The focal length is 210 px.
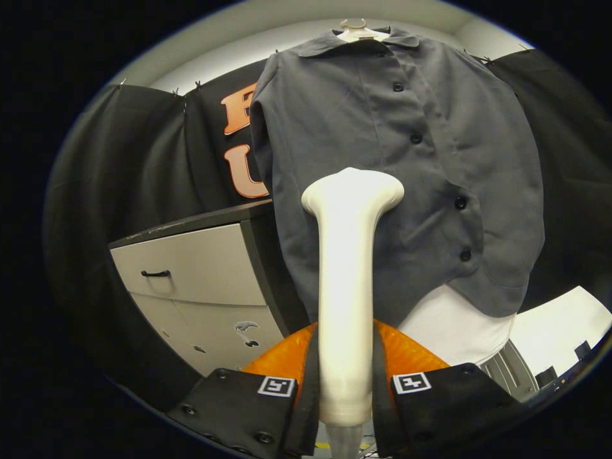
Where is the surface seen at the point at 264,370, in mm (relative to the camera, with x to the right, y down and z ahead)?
(-25, 79, 76)

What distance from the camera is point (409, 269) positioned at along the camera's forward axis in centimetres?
25.5

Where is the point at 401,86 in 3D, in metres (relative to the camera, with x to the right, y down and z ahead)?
(0.126, -0.248, 0.205)

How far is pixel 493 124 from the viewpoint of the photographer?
0.169m

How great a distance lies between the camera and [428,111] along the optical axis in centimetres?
20.7

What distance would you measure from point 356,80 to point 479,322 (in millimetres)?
498

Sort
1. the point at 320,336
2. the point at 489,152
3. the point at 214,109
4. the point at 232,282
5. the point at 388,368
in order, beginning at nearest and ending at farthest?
the point at 388,368
the point at 320,336
the point at 489,152
the point at 232,282
the point at 214,109

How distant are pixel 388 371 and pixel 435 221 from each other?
0.756 ft

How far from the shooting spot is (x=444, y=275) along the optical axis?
0.776 ft

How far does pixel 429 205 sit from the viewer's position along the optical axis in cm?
22.9

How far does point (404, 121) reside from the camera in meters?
0.219

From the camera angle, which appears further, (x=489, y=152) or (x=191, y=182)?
(x=191, y=182)

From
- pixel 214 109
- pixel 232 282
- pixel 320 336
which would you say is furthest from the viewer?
pixel 214 109

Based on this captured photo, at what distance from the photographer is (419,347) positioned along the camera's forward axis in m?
0.081

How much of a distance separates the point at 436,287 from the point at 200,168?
1.216m

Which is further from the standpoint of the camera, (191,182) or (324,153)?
(191,182)

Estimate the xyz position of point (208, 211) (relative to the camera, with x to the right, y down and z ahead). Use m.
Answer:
(-0.575, -0.119, 1.092)

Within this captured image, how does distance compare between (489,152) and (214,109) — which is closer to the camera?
(489,152)

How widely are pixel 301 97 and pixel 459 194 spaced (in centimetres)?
28.5

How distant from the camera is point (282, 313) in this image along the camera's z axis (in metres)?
0.354

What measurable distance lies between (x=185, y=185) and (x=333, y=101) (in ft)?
3.473

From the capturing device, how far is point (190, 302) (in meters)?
0.402

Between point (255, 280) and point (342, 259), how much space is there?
0.238m
